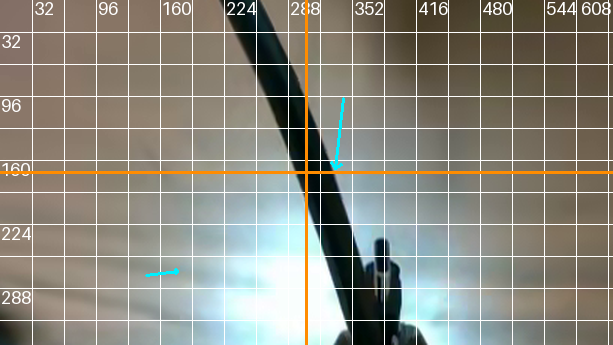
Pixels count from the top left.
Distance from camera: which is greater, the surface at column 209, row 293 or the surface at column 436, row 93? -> the surface at column 209, row 293
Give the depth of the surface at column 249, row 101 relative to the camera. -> roughly 165 mm
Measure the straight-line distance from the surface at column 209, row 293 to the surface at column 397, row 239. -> roughly 74 mm
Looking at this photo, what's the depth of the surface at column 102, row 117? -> roughly 176 mm
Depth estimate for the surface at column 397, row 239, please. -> roughly 167 mm
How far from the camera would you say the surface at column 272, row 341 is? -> roughly 186 mm
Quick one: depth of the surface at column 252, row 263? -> roughly 179 mm
